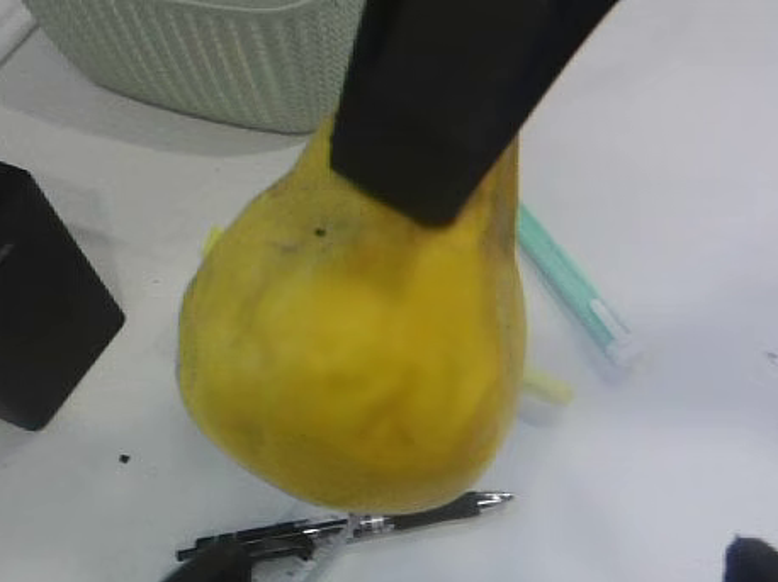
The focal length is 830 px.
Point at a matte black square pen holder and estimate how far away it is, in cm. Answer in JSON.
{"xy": [2, 280], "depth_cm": 34.4}
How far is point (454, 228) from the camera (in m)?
0.15
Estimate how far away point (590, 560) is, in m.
0.36
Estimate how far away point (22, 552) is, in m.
0.37
